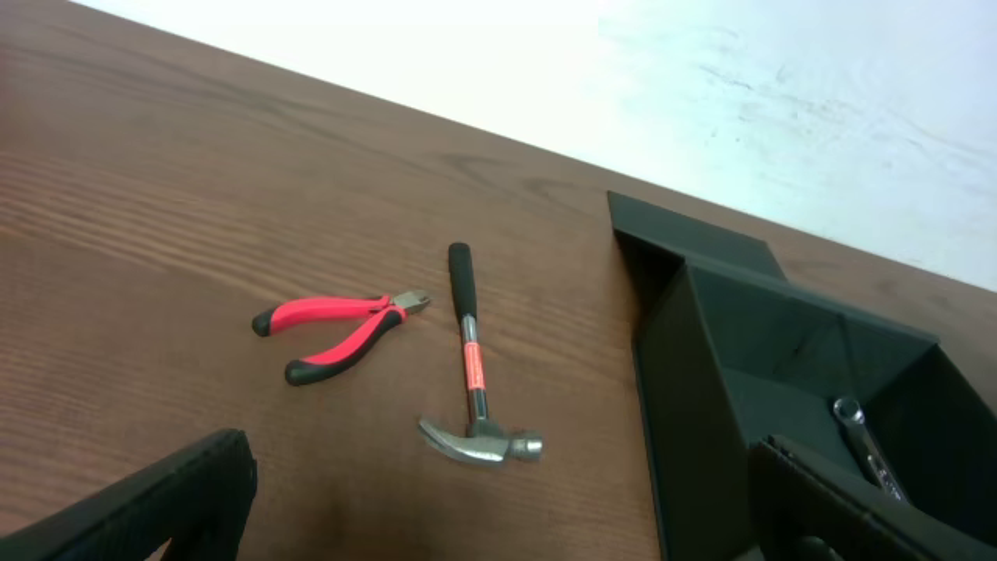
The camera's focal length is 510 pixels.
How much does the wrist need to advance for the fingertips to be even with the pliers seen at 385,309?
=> Roughly 21 cm ahead of the tips.
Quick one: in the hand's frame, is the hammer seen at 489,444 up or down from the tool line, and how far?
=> The up/down move of the end effector in its own frame that lines it up with the hammer seen at 489,444 is 12 cm down.
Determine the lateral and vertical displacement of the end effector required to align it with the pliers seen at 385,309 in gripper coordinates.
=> It's 7 cm left and 8 cm down in the gripper's frame.
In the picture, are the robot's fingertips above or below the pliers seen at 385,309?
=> In the picture, the robot's fingertips are below the pliers seen at 385,309.
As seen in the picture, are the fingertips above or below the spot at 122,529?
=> The fingertips appear above the spot at 122,529 in the picture.
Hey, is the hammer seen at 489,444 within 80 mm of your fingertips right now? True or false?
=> false
